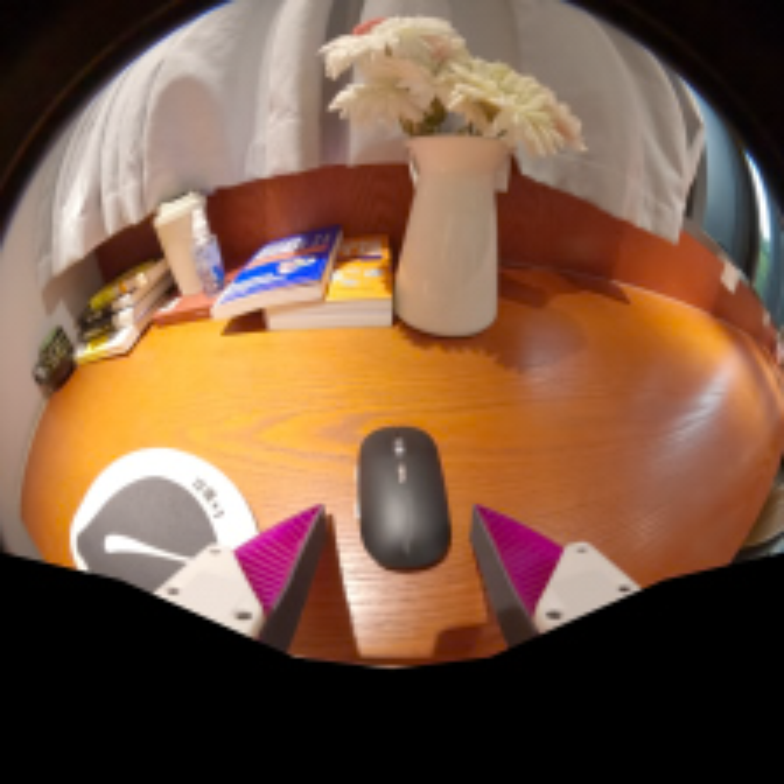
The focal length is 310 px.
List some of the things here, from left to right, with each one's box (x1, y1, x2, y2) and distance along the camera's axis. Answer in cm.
1. small spray bottle: [192, 206, 224, 294], 33.2 cm
2. blue book: [210, 224, 343, 318], 34.5 cm
3. yellow book: [266, 234, 392, 329], 33.7 cm
4. black computer mouse: [357, 427, 452, 570], 19.3 cm
5. white vase: [396, 136, 511, 336], 29.5 cm

